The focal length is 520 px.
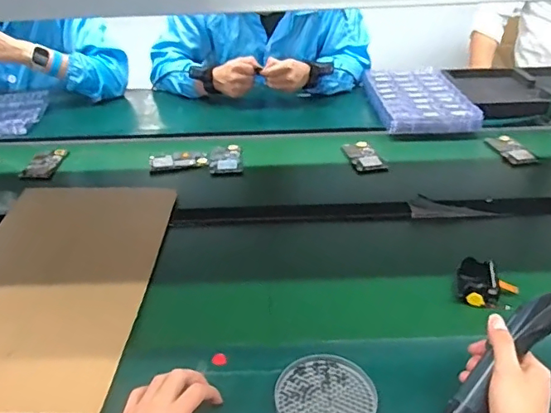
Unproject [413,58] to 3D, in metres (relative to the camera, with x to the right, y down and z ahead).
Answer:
(0.482, -0.514, 1.878)

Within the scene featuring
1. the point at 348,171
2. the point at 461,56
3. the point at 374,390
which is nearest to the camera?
the point at 374,390

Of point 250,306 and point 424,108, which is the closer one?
point 250,306

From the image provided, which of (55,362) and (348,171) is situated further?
(348,171)

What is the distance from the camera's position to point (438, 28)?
5.996 ft

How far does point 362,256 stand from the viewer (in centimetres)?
92.8

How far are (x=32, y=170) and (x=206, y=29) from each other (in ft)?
2.026

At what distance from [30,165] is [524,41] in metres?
1.640

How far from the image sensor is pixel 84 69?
52.07 inches

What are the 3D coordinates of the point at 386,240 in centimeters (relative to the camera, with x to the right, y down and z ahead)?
(19.8, 6.1, 93.3)

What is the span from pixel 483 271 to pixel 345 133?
0.539 metres

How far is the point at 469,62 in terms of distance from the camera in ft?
6.054

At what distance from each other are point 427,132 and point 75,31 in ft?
2.993

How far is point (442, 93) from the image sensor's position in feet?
4.317

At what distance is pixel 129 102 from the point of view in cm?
142.3

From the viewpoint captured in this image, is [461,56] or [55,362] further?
[461,56]

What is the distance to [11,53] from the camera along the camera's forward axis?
1.197m

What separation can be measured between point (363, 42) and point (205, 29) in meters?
0.424

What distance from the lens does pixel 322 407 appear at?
0.577 metres

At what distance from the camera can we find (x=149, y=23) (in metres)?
1.402

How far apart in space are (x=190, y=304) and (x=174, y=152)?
481 mm

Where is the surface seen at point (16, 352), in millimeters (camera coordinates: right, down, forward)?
(-334, 188, 652)

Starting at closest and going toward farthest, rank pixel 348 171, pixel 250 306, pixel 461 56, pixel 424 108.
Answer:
pixel 250 306, pixel 348 171, pixel 424 108, pixel 461 56
